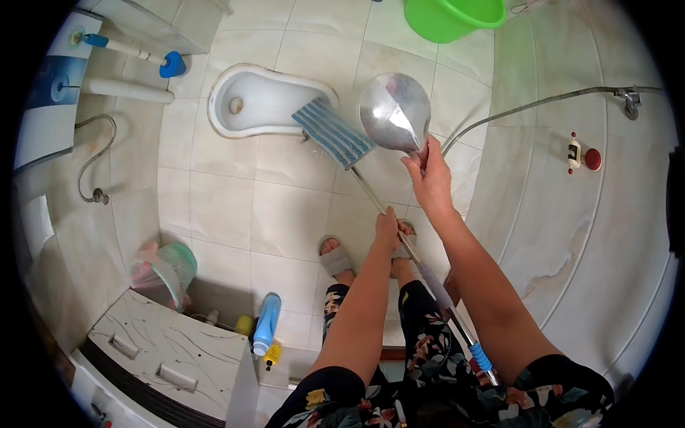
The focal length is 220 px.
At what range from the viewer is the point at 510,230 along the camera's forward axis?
63.7 cm

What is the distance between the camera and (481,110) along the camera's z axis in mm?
791

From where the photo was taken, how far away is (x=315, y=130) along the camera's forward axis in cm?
70.0

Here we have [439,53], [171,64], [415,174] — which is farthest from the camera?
[439,53]

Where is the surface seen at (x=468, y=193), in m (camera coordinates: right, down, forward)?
(0.551, -0.043, 0.908)

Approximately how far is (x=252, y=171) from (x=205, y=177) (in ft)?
0.715

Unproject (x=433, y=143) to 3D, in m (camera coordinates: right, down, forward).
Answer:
(0.146, -0.103, 0.351)

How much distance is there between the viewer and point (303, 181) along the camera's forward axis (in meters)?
0.820

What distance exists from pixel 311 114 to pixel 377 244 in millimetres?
534

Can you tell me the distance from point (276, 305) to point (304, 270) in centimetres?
21.9

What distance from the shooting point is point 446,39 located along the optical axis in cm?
68.7

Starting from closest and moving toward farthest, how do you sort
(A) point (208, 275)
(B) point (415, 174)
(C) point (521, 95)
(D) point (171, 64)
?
(B) point (415, 174), (D) point (171, 64), (C) point (521, 95), (A) point (208, 275)

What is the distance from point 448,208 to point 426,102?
0.183 meters

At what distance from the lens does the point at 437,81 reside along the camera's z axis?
74.8 centimetres

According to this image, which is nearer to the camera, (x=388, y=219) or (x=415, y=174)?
(x=415, y=174)

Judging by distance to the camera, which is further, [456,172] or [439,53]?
[456,172]

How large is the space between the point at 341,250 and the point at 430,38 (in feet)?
3.199

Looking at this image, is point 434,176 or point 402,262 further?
point 402,262

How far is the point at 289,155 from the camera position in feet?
2.573

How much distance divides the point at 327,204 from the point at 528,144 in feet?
2.660

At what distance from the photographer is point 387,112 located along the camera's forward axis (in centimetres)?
31.2

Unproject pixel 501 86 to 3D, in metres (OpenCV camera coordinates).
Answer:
(0.693, -0.528, 0.715)

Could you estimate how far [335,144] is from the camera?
645mm
